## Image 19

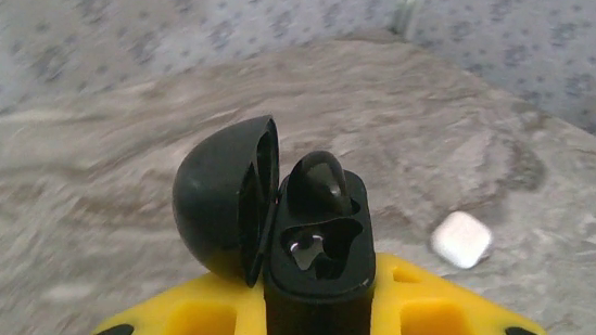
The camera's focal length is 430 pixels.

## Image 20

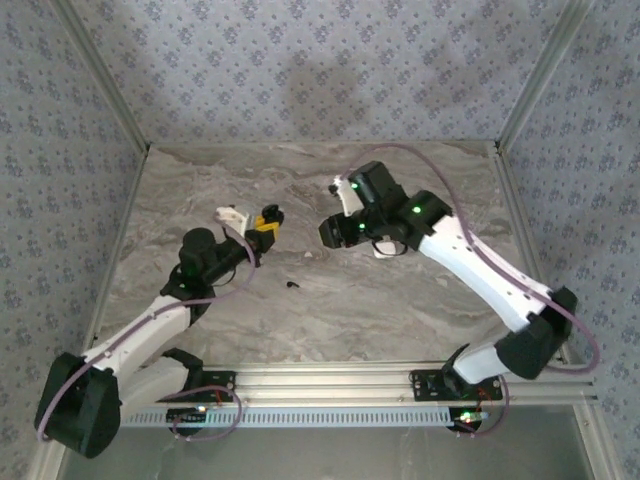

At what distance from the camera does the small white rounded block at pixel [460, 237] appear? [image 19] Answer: 388mm.
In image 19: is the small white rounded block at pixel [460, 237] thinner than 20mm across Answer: No.
